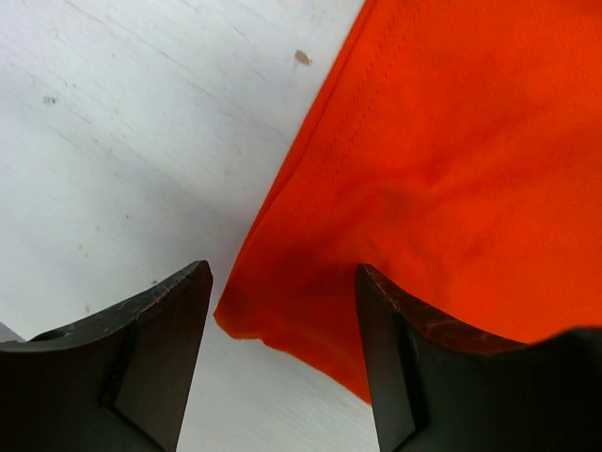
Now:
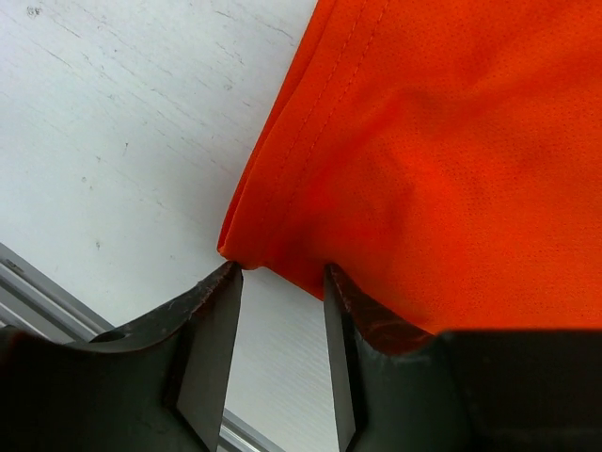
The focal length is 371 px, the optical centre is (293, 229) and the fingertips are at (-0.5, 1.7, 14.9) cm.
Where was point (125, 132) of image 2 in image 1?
[127, 206]
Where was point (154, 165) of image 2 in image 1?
[153, 236]
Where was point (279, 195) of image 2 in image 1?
[273, 269]
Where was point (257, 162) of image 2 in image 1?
[254, 237]
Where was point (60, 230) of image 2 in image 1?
[49, 295]
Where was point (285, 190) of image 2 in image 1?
[278, 265]
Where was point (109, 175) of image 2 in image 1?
[106, 244]
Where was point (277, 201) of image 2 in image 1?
[269, 271]
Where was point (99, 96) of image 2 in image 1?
[104, 174]
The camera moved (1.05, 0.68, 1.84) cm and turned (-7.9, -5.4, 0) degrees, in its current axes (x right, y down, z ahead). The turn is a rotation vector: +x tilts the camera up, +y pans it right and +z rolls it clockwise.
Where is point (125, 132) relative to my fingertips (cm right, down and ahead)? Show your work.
Same point in image 1: (127, 206)
Lens distortion: small
Corrected for the turn = (127, 206) rotated by (7.9, 5.4, 0) degrees = (165, 156)
Disparity in x = 165 - 125 = 40 px
Pixels from centre = 165 - 293 = -128 px
Depth = (focal length · move right - pixels from centre · move ahead) / disparity = (371 · 1.05 - (-128) · 1.84) / 40 = (389.55 - (-235.52)) / 40 = 625.07 / 40 = 15.6 cm
Right of the camera = (x - centre x) · depth / focal length = (125 - 293) · 15.6 / 371 = -7.1 cm
Down from the camera = (y - centre y) · depth / focal length = (132 - 229) · 15.6 / 371 = -4.1 cm
Offset = (right, down, depth) - fingertips = (-7.1, -4.1, 15.6) - (-0.5, 1.7, 14.9) = (-6.6, -5.8, 0.7) cm
Between the fingers? no
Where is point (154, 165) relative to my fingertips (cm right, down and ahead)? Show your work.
Same point in image 1: (153, 236)
Lens distortion: small
Corrected for the turn = (153, 236) rotated by (7.9, 5.4, 0) degrees = (191, 185)
Disparity in x = 191 - 154 = 37 px
Pixels from centre = 191 - 293 = -102 px
Depth = (focal length · move right - pixels from centre · move ahead) / disparity = (371 · 1.05 - (-102) · 1.84) / 37 = (389.55 - (-187.68)) / 37 = 577.23 / 37 = 15.6 cm
Right of the camera = (x - centre x) · depth / focal length = (154 - 293) · 15.6 / 371 = -5.8 cm
Down from the camera = (y - centre y) · depth / focal length = (165 - 229) · 15.6 / 371 = -2.7 cm
Offset = (right, down, depth) - fingertips = (-5.8, -2.7, 15.6) - (-0.5, 1.7, 14.9) = (-5.3, -4.4, 0.7) cm
Between the fingers? no
